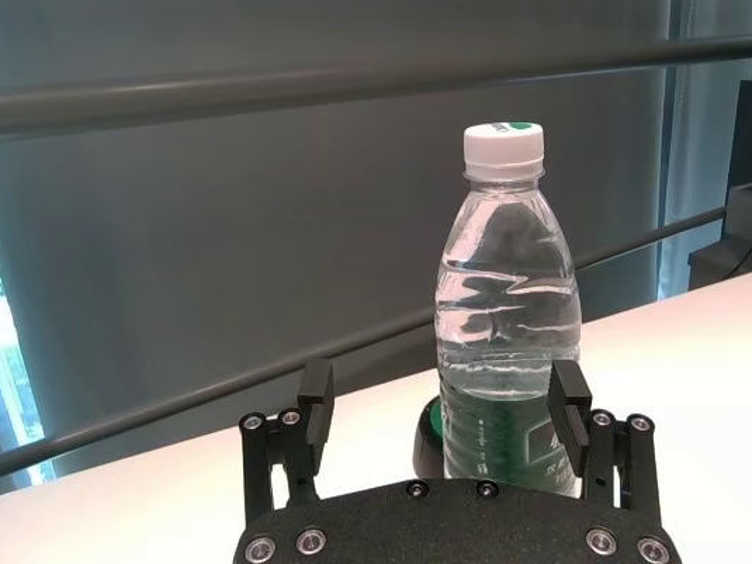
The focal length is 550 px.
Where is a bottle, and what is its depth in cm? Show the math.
Position in the image: (506, 283)
Edges: (436, 304), (580, 309)
Size in the image = sqrt((580 - 436)^2 + (309 - 304)^2) = 144 px
Physical size: about 6.0 cm
Distance from the camera = focal length * physical size / size in the image = 550 * 6.0 / 144 = 22.9 cm
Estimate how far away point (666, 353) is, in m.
0.468
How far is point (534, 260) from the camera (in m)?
0.218
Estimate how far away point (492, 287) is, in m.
0.220
